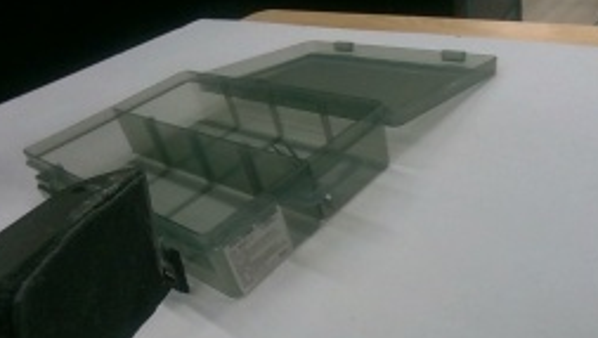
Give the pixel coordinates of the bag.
Not in frame
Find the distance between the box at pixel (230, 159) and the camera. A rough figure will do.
31 centimetres
